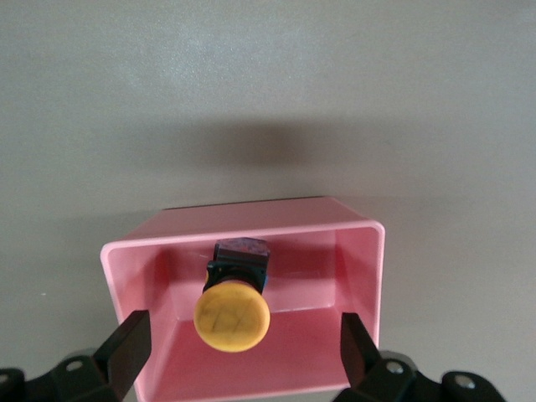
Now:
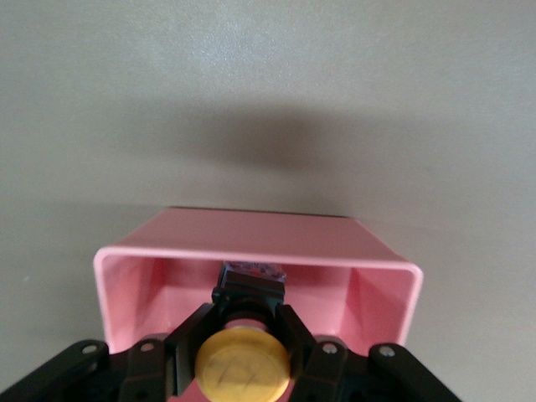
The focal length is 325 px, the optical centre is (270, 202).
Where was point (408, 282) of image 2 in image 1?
[374, 238]
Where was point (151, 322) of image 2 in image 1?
[160, 314]
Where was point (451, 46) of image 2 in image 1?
[388, 32]
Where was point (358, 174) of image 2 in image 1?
[327, 156]
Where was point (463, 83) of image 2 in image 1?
[405, 62]
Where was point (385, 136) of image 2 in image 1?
[344, 119]
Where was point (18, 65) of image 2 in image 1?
[15, 103]
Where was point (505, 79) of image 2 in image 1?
[440, 53]
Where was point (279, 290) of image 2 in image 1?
[262, 261]
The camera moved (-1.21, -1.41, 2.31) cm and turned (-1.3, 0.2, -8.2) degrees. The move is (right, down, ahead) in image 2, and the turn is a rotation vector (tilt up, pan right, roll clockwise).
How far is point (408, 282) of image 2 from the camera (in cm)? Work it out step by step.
In image 1: (374, 238)
Lens distortion: small
Corrected for the turn = (374, 238) rotated by (1.3, -0.2, 8.2) degrees = (367, 245)
Parallax in x = 367 - 408 = -41 px
Pixels from centre = 367 - 270 = 97 px
Depth = (focal length * move right - pixels from centre * move ahead) / parallax = (325 * (-1.21) - 97 * 2.31) / (-41) = (-393.25 - 224.07) / (-41) = -617.32 / (-41) = 15.1 cm
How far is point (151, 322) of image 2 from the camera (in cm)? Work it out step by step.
In image 1: (160, 314)
Lens distortion: small
Corrected for the turn = (160, 314) rotated by (1.3, -0.2, 8.2) degrees = (145, 289)
Parallax in y = 289 - 322 = -33 px
Pixels from centre = 289 - 202 = 87 px
Depth = (focal length * move down - pixels from centre * move ahead) / parallax = (325 * (-1.41) - 87 * 2.31) / (-33) = (-458.25 - 200.97) / (-33) = -659.22 / (-33) = 20.0 cm
